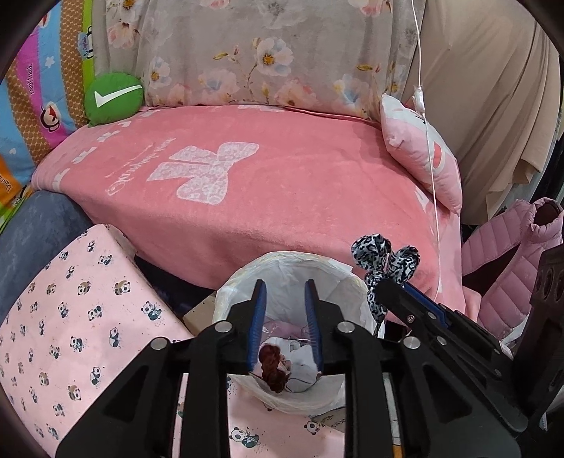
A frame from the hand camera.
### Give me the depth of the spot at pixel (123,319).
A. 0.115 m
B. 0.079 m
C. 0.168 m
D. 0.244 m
D.

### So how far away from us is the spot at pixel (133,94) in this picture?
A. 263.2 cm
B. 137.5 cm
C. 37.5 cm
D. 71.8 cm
D.

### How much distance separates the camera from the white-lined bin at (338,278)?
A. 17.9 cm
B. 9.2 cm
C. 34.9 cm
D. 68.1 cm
C.

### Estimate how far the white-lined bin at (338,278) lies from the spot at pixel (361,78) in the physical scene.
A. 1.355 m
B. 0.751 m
B.

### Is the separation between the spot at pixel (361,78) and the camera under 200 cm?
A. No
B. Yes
B.

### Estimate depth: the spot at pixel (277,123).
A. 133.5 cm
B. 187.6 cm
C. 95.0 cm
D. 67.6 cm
D.

